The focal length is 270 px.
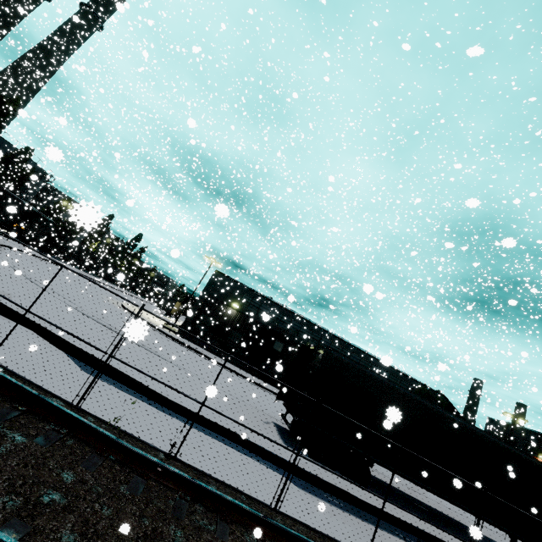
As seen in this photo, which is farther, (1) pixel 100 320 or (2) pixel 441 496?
(1) pixel 100 320

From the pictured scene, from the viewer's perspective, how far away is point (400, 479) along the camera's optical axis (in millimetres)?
16234

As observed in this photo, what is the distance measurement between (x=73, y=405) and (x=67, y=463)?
183 cm

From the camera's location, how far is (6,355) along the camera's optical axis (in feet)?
18.4

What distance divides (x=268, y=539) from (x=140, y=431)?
3.08m

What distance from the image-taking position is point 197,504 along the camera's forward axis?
12.9ft

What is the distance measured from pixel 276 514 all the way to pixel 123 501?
9.95 feet

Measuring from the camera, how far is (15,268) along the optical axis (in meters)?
15.3

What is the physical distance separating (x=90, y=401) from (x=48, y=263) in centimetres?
3631

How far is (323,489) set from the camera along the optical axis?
788 cm

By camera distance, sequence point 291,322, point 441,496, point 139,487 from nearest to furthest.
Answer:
point 139,487 < point 441,496 < point 291,322

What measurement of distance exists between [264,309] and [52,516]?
1089 inches

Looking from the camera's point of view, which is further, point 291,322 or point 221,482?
point 291,322

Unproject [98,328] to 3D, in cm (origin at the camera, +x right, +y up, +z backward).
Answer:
(-746, -248, -1173)

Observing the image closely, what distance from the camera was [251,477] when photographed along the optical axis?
6.05 metres

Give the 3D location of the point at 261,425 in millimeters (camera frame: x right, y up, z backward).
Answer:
(-369, -5859, -10273)

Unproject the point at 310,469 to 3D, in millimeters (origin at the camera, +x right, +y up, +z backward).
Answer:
(1197, -6034, -8234)

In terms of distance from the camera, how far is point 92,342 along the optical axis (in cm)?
910

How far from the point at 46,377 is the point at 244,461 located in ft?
15.8

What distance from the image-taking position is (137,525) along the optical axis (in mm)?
3070

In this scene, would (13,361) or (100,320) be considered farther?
(100,320)

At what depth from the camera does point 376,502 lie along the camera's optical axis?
8484 mm

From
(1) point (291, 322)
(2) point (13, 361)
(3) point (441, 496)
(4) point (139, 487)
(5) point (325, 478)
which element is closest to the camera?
(4) point (139, 487)
